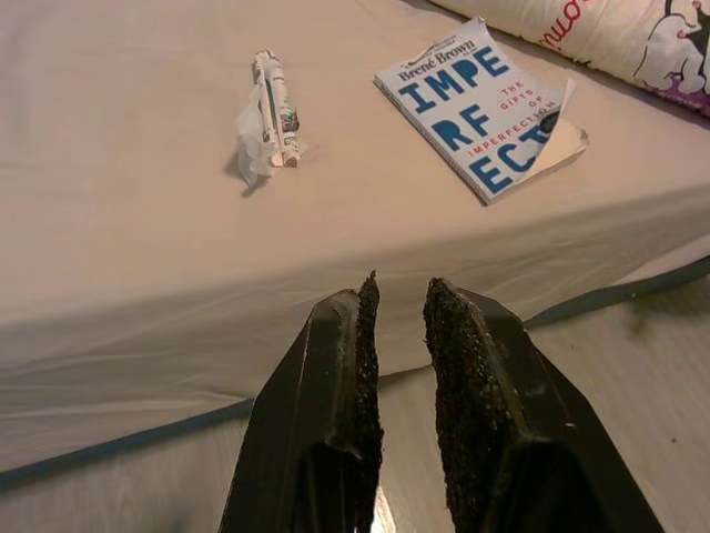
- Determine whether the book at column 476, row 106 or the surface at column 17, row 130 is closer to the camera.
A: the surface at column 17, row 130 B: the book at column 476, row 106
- A
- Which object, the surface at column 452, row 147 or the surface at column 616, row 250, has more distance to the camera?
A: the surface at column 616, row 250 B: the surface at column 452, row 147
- A
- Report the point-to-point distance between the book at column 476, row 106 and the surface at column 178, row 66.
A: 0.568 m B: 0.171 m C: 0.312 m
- C
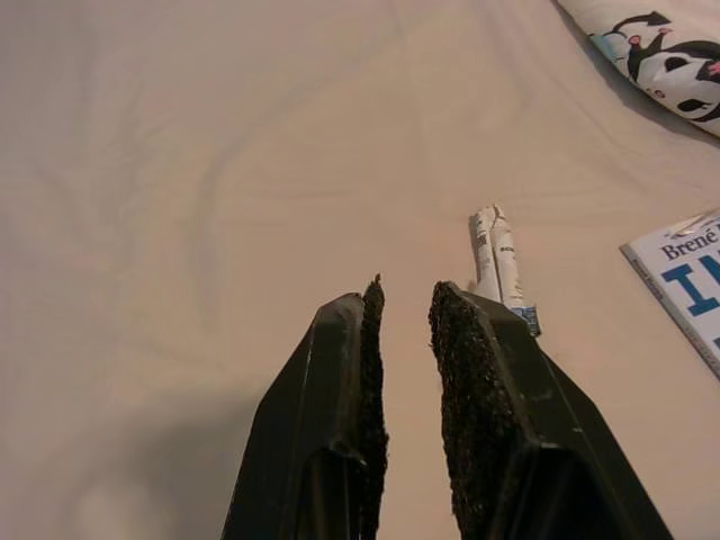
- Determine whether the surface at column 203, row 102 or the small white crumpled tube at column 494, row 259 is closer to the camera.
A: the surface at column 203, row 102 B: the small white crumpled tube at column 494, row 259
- B
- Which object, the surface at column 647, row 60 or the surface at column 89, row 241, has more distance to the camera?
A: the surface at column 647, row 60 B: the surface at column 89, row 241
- A
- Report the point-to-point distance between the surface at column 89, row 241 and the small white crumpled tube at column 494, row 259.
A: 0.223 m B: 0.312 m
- B
